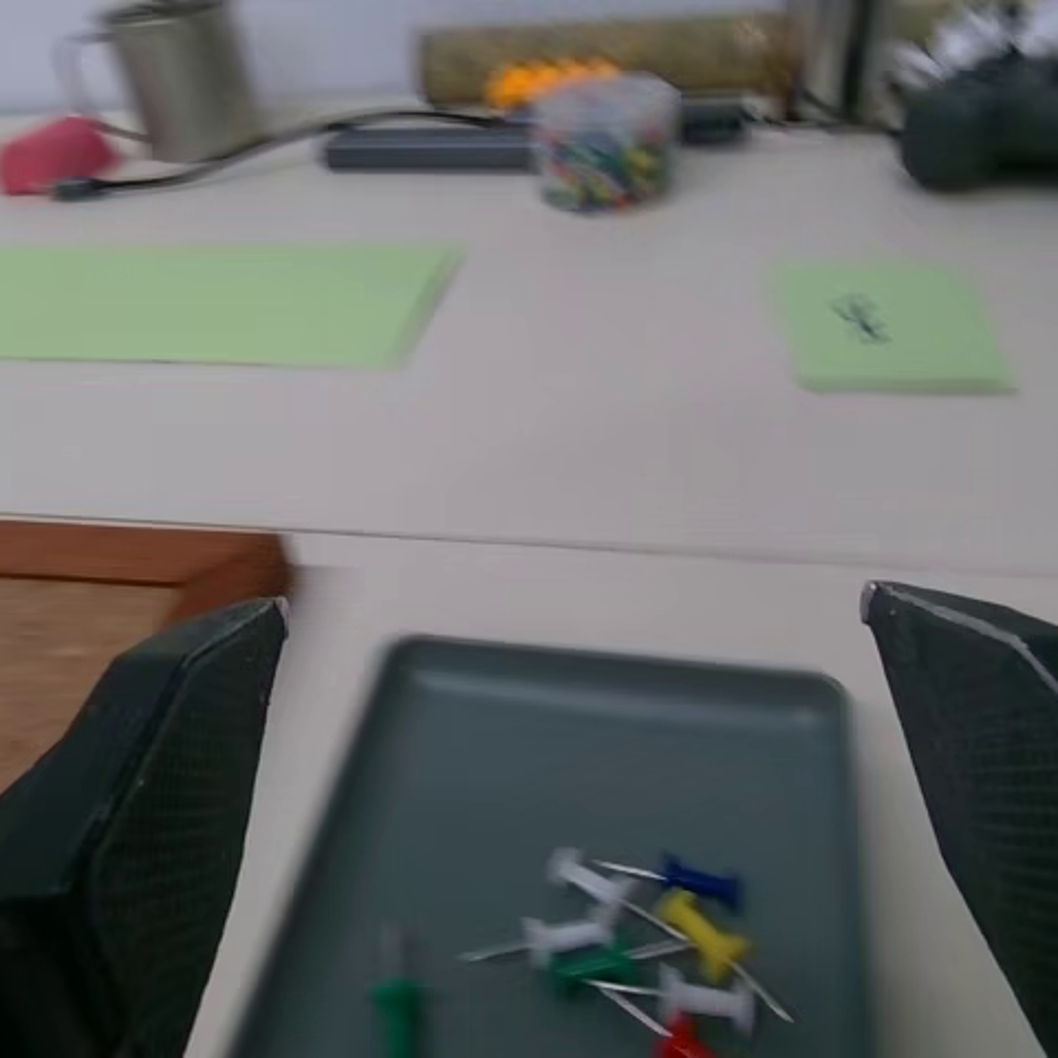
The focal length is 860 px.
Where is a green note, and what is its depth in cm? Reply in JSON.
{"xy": [869, 325], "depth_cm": 30.5}
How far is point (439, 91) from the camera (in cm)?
49.7
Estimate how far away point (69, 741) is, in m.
0.07
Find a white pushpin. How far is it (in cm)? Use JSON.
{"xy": [565, 869], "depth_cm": 15.9}
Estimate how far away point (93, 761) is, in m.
0.06
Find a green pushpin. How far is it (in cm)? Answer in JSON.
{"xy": [400, 997], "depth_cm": 14.3}
